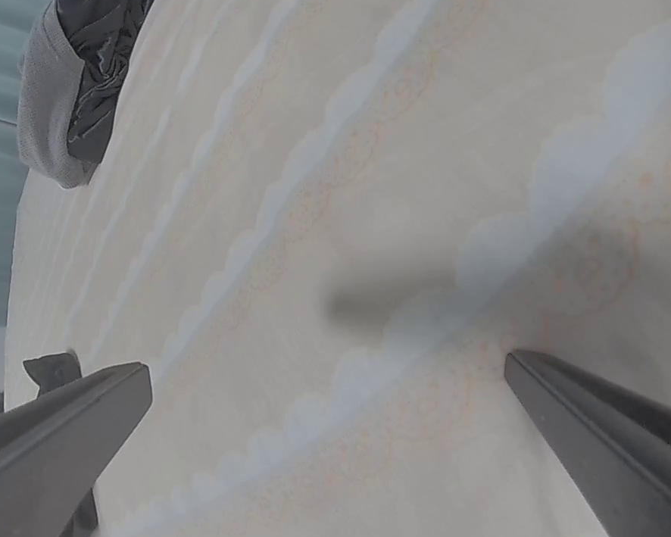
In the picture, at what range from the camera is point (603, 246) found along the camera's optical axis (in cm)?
7.9

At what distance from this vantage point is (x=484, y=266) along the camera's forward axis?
9.9 centimetres

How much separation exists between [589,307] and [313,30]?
14.7cm

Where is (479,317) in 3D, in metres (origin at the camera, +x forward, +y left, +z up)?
(0.101, -0.037, -0.014)

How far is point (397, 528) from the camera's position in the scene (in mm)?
113

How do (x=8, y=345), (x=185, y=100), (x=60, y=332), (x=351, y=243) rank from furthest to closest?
(x=8, y=345) → (x=60, y=332) → (x=185, y=100) → (x=351, y=243)

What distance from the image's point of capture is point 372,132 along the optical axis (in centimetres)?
12.5

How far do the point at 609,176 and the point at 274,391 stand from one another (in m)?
0.13

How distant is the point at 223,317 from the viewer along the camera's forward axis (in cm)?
18.0

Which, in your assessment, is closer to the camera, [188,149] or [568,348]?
[568,348]

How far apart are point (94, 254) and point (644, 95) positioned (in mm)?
417

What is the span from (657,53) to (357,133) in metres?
0.09

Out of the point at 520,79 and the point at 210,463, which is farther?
the point at 210,463

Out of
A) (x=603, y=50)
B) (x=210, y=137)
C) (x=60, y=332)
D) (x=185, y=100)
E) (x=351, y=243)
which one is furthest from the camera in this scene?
(x=60, y=332)

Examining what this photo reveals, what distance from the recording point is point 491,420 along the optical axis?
9.8 cm

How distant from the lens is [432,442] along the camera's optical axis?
0.11 m

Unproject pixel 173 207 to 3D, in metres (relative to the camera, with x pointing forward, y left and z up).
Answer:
(0.228, 0.100, 0.035)

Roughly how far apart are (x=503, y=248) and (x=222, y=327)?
0.13 meters

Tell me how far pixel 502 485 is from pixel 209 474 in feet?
0.46

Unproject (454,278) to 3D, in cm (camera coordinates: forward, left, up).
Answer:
(10.5, -3.2, -0.3)

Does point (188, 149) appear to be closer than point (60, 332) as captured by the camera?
Yes

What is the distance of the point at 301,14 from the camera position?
15.6cm

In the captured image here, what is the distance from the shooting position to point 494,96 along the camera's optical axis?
96 mm
